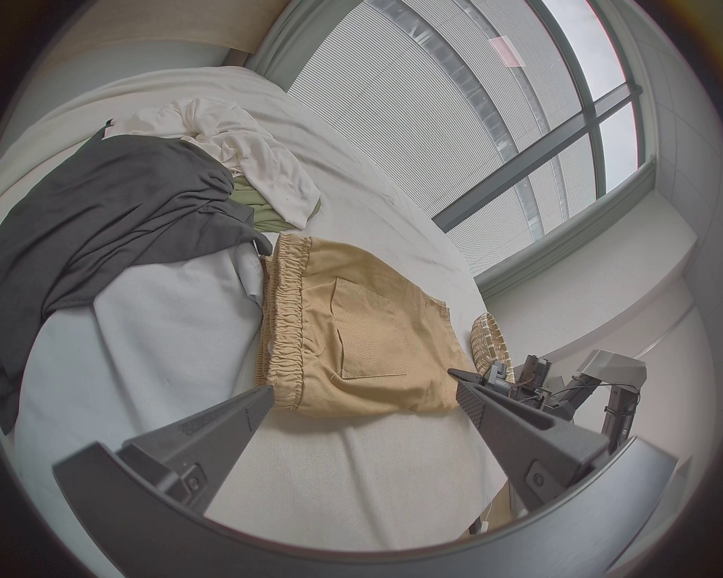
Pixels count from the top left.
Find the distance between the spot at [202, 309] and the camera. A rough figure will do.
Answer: I'd estimate 134 millimetres.
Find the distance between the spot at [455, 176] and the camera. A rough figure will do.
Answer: I'd estimate 1147 millimetres.
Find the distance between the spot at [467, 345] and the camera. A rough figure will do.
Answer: I'd estimate 547 millimetres.
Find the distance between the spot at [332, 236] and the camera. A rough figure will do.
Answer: I'd estimate 338 millimetres.
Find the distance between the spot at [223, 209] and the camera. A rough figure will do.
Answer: I'd estimate 172 millimetres.
